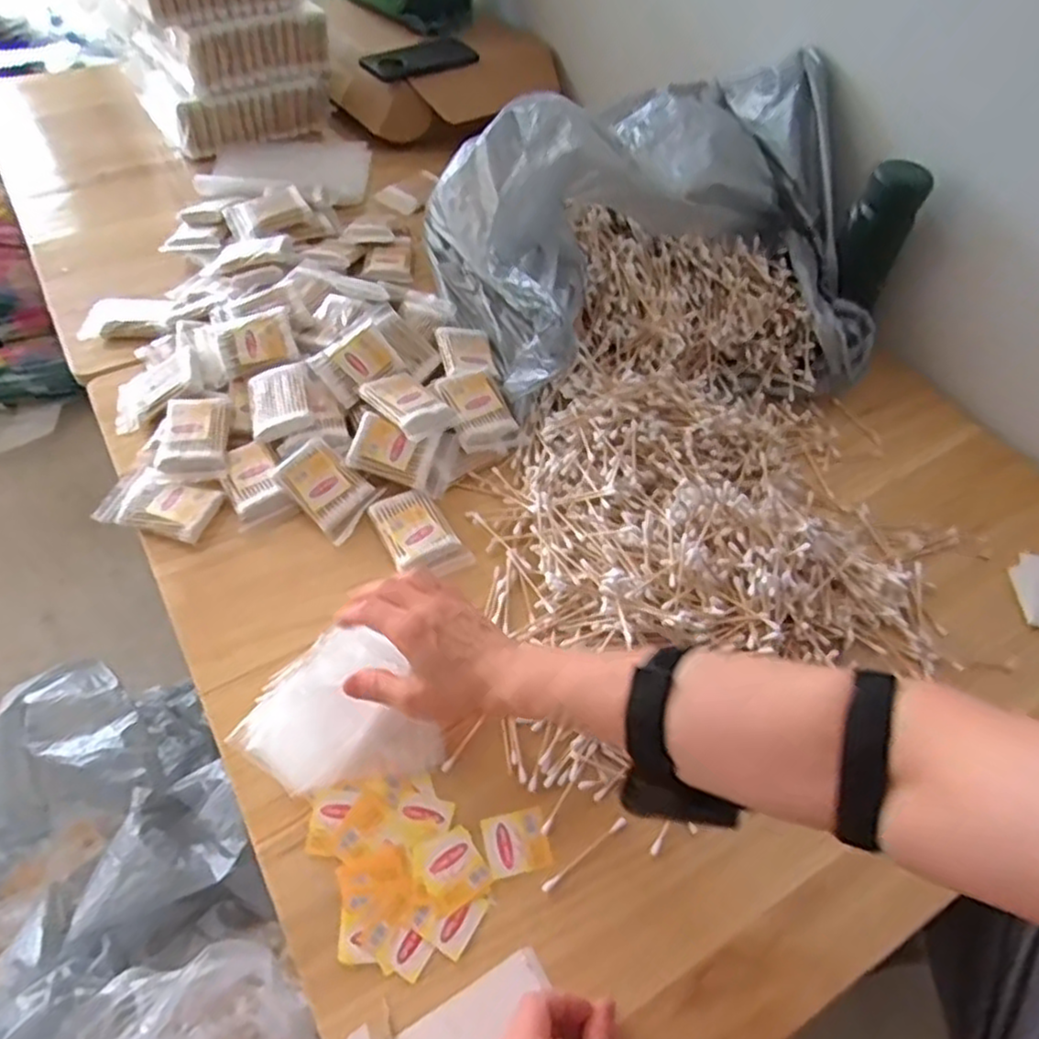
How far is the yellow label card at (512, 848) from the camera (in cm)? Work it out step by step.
Endpoints: (484, 851), (547, 836)
True size ≈ 4.3 cm
Size in pixels = √((547 − 484)² + (851 − 836)²) = 65 px
Focal length ≈ 720 px
Distance from the camera = focal length × true size / size in pixels = 720 × 4.3 / 65 = 47.6 cm
